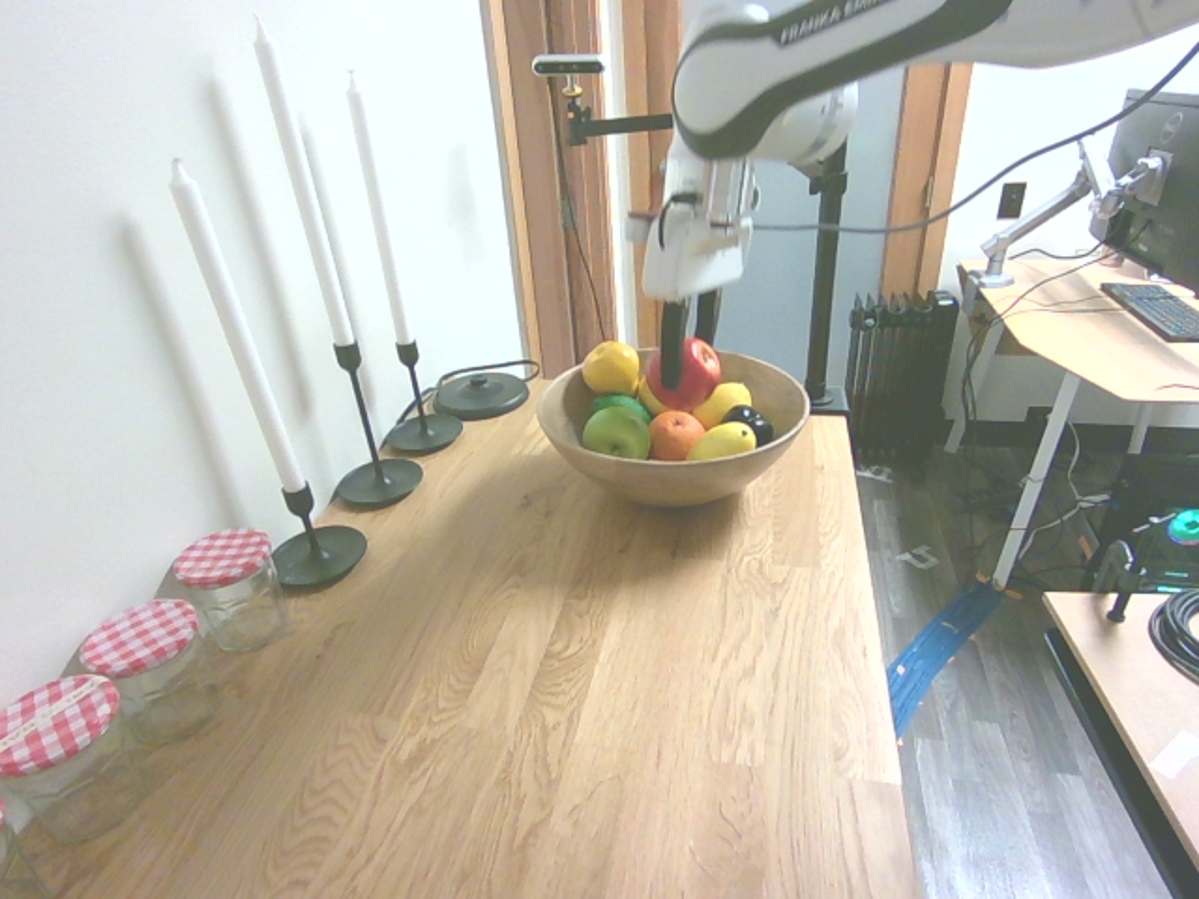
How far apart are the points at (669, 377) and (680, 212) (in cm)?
16.9
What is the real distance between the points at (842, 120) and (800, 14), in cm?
13.2
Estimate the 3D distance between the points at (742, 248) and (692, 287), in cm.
13.8
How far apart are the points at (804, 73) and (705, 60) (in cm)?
8.0
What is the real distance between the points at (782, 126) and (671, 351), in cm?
24.5
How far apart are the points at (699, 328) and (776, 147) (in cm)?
24.4
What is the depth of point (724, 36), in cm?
55.0
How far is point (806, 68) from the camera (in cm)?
51.9
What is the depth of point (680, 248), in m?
0.672
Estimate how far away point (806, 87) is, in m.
0.524
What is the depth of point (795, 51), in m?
0.520
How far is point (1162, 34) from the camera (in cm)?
46.1
